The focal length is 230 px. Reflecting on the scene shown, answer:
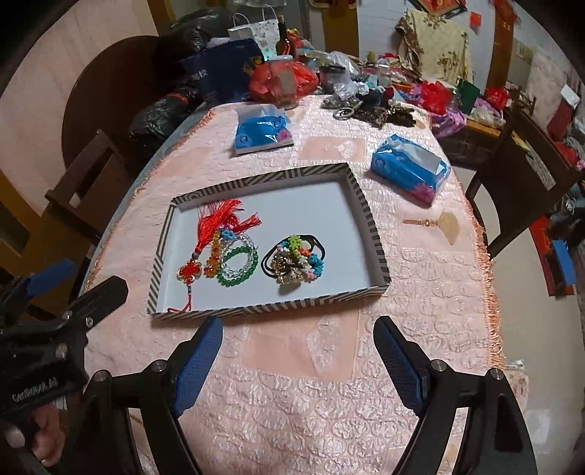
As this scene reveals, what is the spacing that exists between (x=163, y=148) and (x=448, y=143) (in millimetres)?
1865

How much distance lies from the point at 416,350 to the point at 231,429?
25.2cm

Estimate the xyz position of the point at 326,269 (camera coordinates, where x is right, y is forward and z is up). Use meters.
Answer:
(0.044, 0.302, -0.014)

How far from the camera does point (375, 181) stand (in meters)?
0.375

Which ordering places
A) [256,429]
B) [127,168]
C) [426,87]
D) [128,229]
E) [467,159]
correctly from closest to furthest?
[256,429] → [128,229] → [127,168] → [426,87] → [467,159]

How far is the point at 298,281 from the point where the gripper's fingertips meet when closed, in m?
0.158

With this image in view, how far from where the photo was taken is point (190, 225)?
377 millimetres

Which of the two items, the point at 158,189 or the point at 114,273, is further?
the point at 158,189

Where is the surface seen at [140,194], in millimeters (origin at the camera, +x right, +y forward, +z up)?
(-394, 466, 167)

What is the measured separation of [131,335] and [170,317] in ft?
0.325

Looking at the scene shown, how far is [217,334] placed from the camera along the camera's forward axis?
0.109 m

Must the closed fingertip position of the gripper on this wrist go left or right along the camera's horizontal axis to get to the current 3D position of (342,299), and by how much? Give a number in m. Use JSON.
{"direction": "right", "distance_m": 0.057}

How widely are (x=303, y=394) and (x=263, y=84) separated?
0.806 m

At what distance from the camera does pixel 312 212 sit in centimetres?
35.2

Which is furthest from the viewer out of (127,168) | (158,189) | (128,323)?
(127,168)

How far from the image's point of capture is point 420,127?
0.474 m

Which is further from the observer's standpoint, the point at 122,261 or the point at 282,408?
the point at 122,261

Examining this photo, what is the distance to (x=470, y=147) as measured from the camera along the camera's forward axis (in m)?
1.235

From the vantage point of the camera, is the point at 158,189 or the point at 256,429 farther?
the point at 158,189

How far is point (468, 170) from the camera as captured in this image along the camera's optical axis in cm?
140.5

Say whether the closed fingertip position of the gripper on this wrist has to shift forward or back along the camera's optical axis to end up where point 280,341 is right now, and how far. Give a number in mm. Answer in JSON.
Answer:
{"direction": "forward", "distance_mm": 135}

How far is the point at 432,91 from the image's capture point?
1.076 metres

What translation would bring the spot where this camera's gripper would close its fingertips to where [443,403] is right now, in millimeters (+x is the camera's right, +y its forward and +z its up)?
(49, -77, -12)

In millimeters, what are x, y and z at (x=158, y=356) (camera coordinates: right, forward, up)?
(-200, 267, -144)

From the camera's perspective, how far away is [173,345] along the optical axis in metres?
0.274

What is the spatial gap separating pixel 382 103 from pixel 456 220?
0.380 meters

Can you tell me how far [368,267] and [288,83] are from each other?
59.6 centimetres
